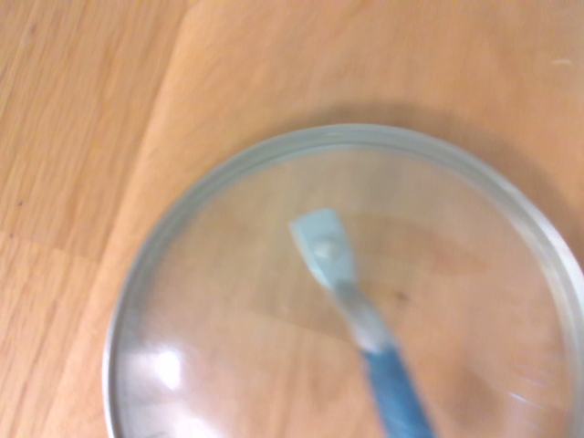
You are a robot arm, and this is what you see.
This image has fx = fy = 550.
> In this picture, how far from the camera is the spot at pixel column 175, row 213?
0.193m.
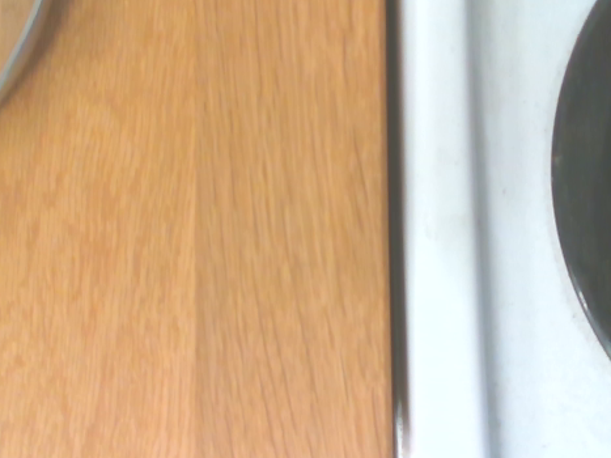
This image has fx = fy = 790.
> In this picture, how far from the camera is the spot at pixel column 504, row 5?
0.217m.
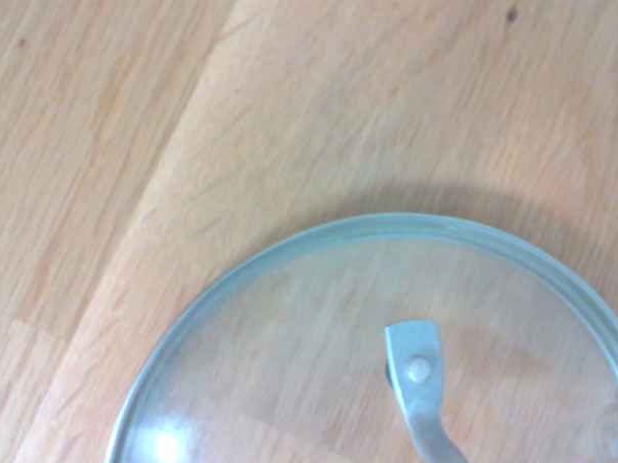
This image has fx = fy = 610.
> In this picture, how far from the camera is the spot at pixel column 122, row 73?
0.179m.
